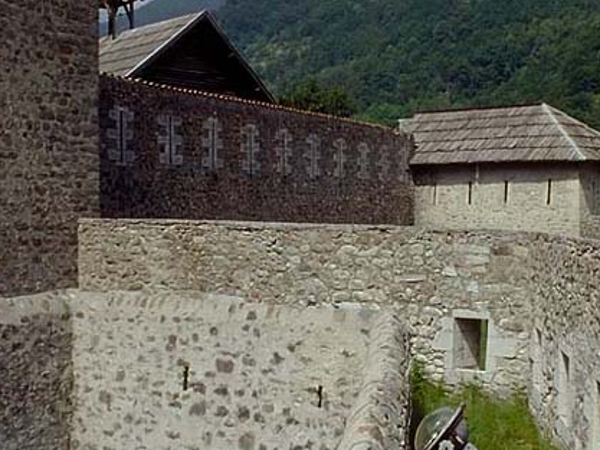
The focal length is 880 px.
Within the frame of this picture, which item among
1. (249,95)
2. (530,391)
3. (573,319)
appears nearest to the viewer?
(573,319)

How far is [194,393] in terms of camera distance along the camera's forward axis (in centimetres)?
930

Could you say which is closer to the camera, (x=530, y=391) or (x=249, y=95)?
(x=530, y=391)

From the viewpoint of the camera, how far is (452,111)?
24.8 meters

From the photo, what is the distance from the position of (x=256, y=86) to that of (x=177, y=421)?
17063mm

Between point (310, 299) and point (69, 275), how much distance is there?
11.1 ft

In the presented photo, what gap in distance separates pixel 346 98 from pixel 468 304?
145 ft

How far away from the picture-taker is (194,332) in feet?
30.7

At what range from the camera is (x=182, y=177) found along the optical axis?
52.5 ft

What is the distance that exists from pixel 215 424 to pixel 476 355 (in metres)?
3.46

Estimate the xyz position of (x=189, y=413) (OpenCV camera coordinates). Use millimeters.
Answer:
(-1152, 1977, 9319)

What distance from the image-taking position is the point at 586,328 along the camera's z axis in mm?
7557

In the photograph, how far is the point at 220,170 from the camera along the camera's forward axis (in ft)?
55.7

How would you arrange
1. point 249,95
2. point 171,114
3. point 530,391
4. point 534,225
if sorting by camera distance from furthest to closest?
point 249,95 → point 534,225 → point 171,114 → point 530,391

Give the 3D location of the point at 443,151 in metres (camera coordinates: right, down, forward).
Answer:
(3.89, -1.98, 23.42)

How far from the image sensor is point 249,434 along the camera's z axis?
894 cm

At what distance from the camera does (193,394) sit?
30.5 ft

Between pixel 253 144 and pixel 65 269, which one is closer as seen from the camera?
pixel 65 269

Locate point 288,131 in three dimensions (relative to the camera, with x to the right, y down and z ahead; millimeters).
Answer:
(-236, -2013, 18937)

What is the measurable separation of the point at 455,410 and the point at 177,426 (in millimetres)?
4440

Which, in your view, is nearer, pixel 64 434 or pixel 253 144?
pixel 64 434

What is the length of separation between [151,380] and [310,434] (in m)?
1.94

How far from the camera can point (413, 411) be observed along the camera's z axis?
9825mm
